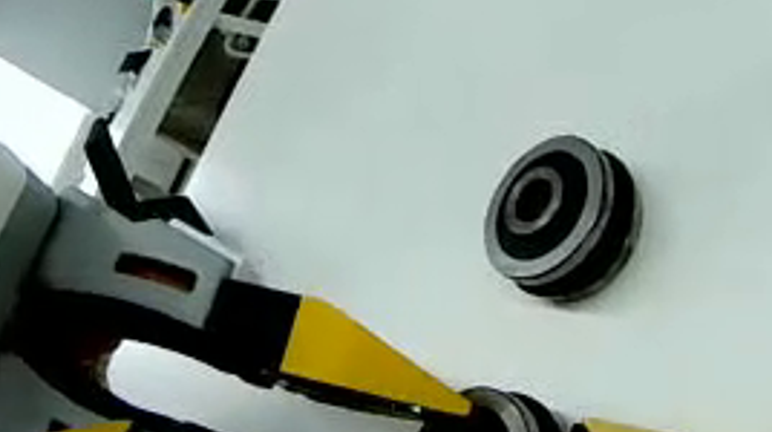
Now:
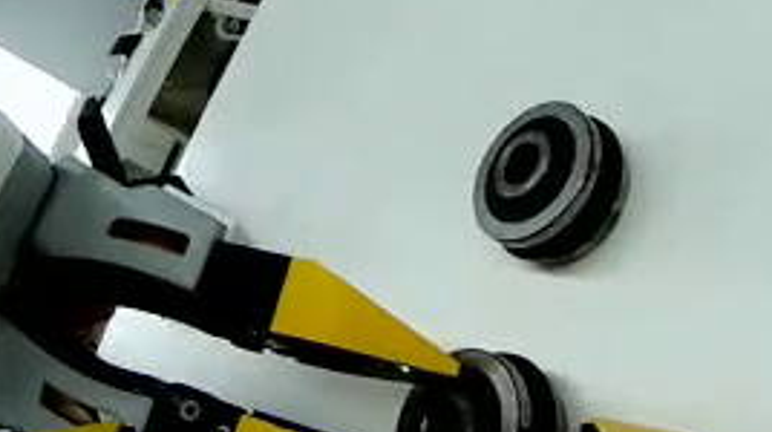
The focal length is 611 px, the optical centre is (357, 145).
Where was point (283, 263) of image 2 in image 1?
[293, 302]
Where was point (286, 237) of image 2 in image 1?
[296, 275]
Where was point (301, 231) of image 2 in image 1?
[310, 268]
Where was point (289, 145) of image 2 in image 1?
[298, 170]
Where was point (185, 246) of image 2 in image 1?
[193, 283]
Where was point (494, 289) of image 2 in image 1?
[505, 327]
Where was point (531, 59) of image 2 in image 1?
[542, 87]
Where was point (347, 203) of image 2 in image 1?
[356, 231]
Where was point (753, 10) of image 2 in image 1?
[768, 39]
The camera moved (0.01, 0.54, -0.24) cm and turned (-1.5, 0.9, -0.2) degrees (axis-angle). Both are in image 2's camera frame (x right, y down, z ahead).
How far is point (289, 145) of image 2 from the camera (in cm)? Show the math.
Same point in image 1: (298, 170)
Lens distortion: small
Corrected for the turn = (298, 170) rotated by (1.5, -0.9, 0.2) degrees = (288, 154)
Shift in y = 154 - 145 = 9 px, too small to triangulate
Estimated depth ≈ 37.4 cm
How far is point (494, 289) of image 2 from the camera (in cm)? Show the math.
Same point in image 1: (505, 327)
Lens distortion: too large to triangulate
Estimated depth ≈ 17.2 cm
